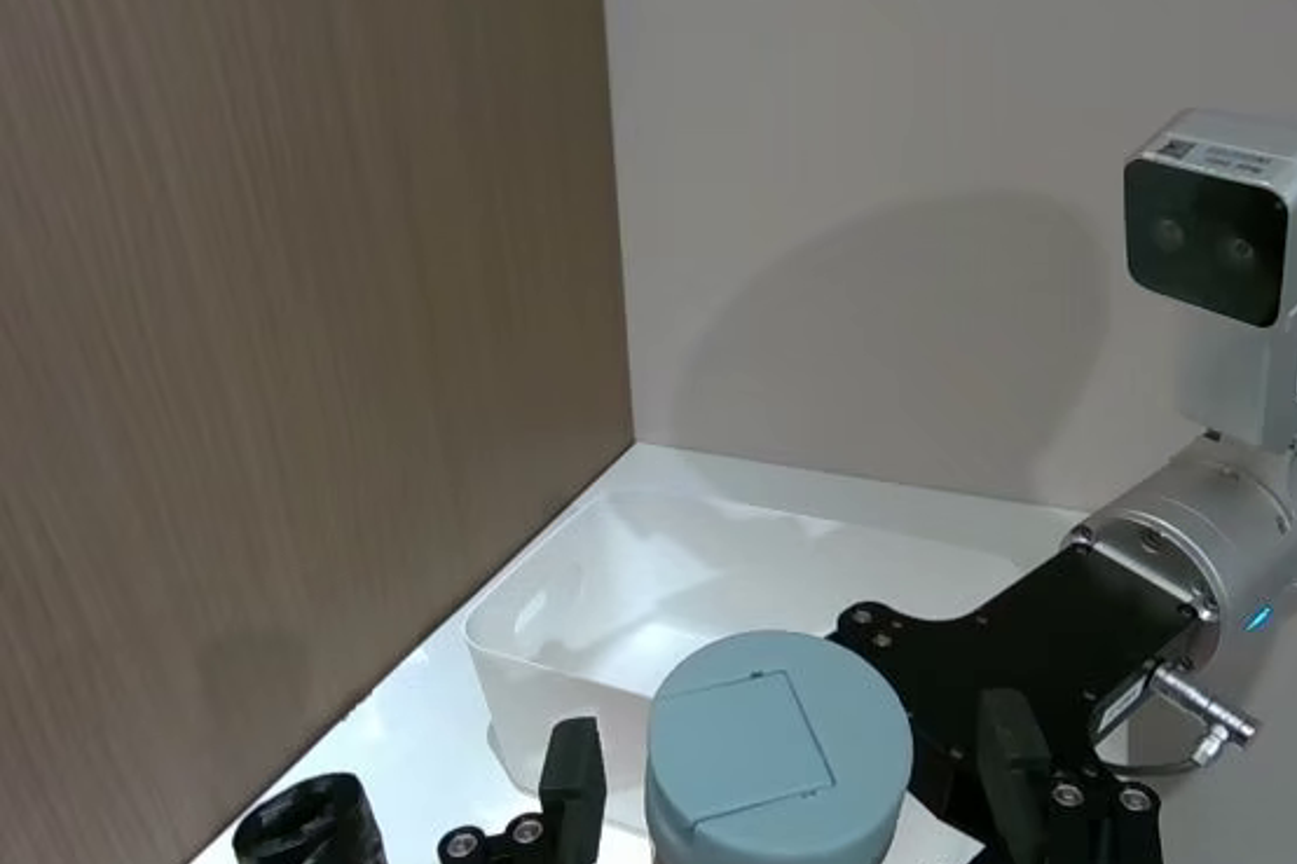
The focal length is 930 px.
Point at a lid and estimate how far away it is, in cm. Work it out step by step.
Position in the image: (778, 762)
Edges: (647, 773), (909, 773)
Size in pixels = 909 - 647 = 262 px
Actual size: about 4.7 cm
Distance = focal length * actual size / size in pixels = 930 * 4.7 / 262 = 16.7 cm
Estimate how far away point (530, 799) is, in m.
0.56
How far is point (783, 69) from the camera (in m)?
0.77
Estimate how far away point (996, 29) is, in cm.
70.8
